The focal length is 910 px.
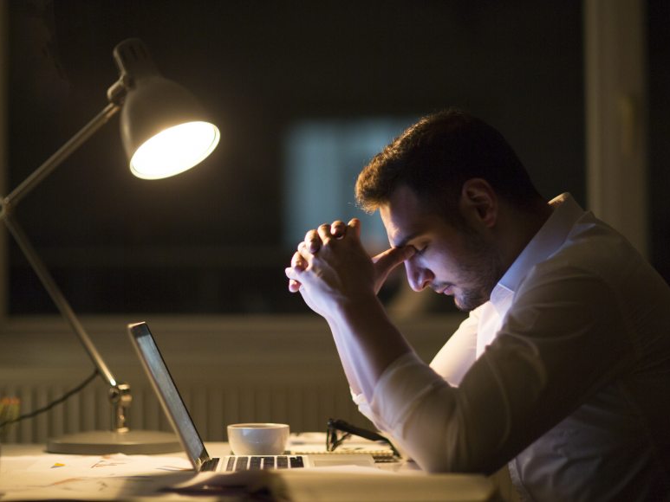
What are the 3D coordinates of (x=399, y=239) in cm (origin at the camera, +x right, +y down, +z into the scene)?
(10, -2, 146)

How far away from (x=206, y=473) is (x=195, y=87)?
2183mm

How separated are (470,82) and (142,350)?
8.47 metres

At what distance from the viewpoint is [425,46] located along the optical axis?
13.3ft

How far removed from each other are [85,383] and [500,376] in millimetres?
1130

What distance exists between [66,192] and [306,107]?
20.8 ft

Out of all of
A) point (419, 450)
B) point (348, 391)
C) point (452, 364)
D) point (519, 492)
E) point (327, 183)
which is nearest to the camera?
point (419, 450)

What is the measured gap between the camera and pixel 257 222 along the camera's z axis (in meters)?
9.59

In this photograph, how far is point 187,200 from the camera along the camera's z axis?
7.64 m

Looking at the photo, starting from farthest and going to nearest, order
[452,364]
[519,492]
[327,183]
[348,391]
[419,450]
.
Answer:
[327,183] → [348,391] → [452,364] → [519,492] → [419,450]

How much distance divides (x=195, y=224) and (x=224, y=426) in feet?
24.8

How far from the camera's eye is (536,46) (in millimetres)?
7453

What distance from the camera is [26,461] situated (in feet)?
4.77

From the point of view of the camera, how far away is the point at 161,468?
135cm

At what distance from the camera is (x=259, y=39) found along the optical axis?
8.96 m

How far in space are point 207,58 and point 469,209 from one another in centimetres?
867

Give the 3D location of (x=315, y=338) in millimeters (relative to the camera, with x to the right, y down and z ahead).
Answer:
(-57, 261, 2695)

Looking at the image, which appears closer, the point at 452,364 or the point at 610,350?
the point at 610,350

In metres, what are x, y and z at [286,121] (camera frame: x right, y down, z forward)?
(-0.51, -1.37, 9.59)

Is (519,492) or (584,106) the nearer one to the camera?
(519,492)

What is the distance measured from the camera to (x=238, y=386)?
2.51m

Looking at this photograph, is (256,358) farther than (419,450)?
Yes

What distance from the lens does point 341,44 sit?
378 inches
